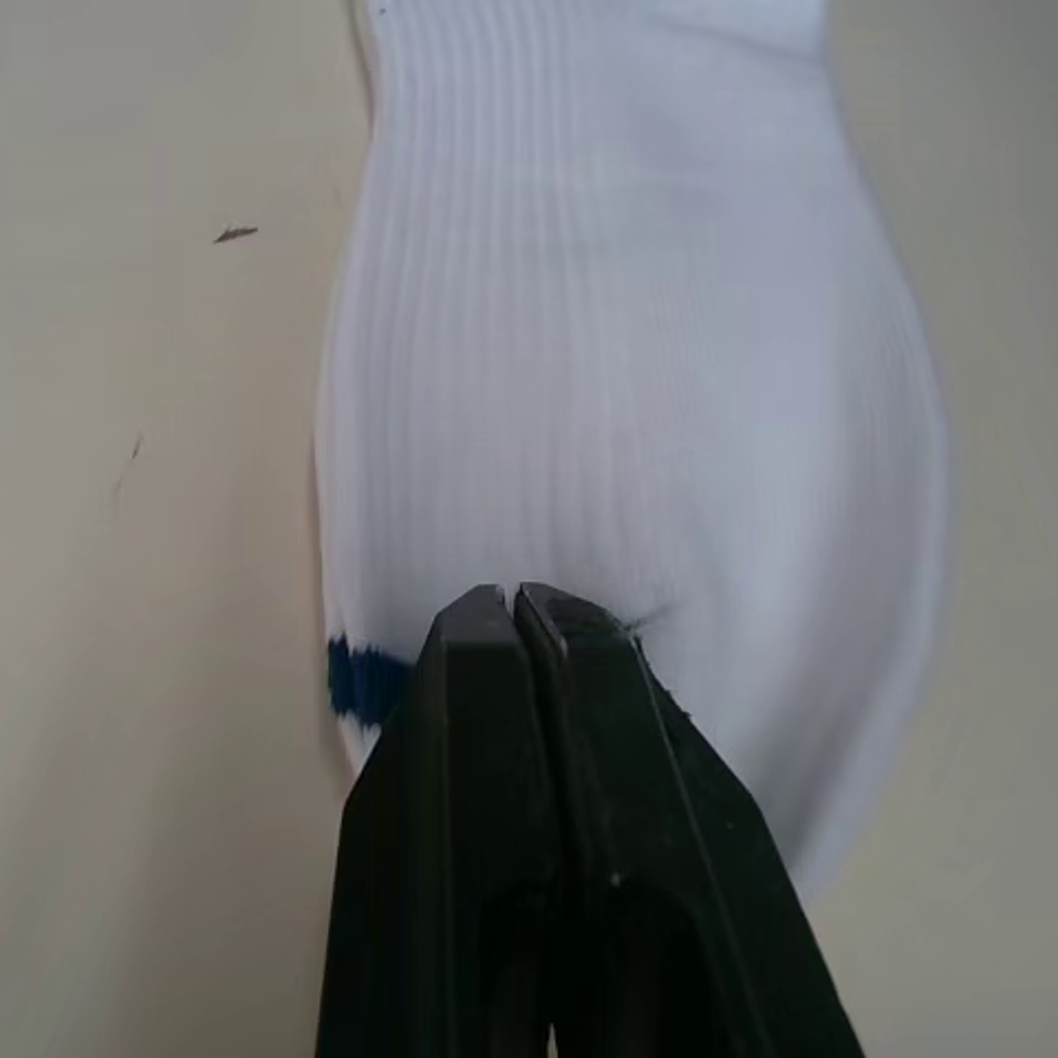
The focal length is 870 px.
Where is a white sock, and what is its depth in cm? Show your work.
Pixel: (627, 375)
Endpoints: (318, 444), (944, 444)
Apparent span = 944 − 318 = 626 px
True span ≈ 7.8 cm
Distance = focal length × true span / apparent span = 870 × 7.8 / 626 = 10.8 cm
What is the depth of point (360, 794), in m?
0.066
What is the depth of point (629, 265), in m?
0.122
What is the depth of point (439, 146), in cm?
13.7
